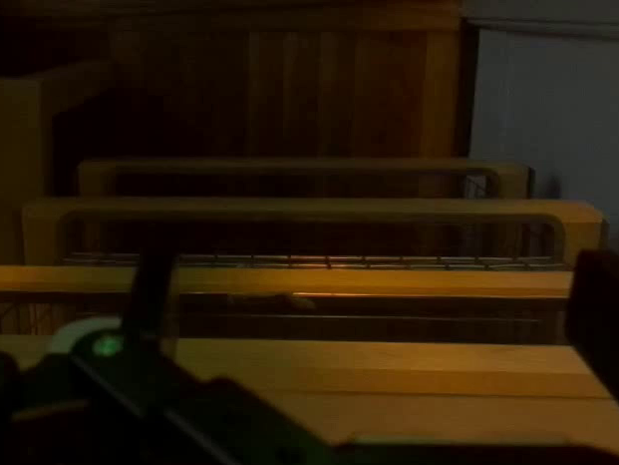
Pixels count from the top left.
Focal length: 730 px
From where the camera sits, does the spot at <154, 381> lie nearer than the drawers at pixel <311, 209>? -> yes
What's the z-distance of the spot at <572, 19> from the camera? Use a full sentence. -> The distance from the camera to the spot at <572, 19> comes out to 911 mm.
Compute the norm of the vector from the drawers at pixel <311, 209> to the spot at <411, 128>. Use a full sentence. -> In the real scene, the drawers at pixel <311, 209> and the spot at <411, 128> are separated by 664 mm, point to point.
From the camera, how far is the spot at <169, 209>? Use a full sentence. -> The distance between the lens and the spot at <169, 209> is 818 mm.
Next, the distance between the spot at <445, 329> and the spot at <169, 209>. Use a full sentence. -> The segment joining the spot at <445, 329> and the spot at <169, 209> has a length of 343 mm.
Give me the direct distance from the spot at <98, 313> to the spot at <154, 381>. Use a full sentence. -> The actual distance between the spot at <98, 313> and the spot at <154, 381> is close to 503 mm.
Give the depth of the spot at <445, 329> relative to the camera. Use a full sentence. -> The depth of the spot at <445, 329> is 637 mm.
